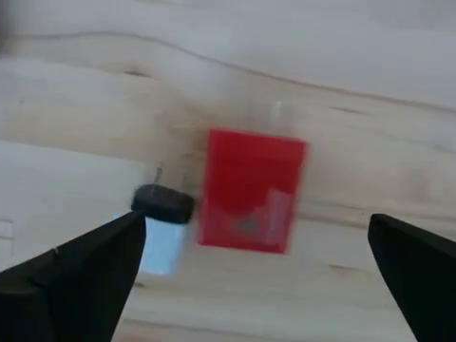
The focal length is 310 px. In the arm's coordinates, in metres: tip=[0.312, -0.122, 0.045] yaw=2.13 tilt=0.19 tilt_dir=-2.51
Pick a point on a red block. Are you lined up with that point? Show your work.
Red block: pixel (251, 191)
Spot straight below the gripper: (254, 200)
Error right in the image ≈ -0.002 m
Error up in the image ≈ 0.005 m
Image right, in the arm's axes = (cos(yaw), sin(yaw)) = (cos(2.13), sin(2.13)) = (-0.531, 0.848)
Image up, in the arm's axes = (-sin(yaw), cos(yaw)) = (-0.848, -0.531)
Move = error right × image right + error up × image up = -0.002 × (-0.531, 0.848) + 0.005 × (-0.848, -0.531) = (-0.003, -0.004) m
New position = tip + move = (0.312, -0.122) + (-0.003, -0.004) = (0.309, -0.126) m
Length of the move = √((-0.003)² + (-0.004)²) = 0.005 m
Lined up (within 0.02 m)? 0.005 < 0.02, so yes
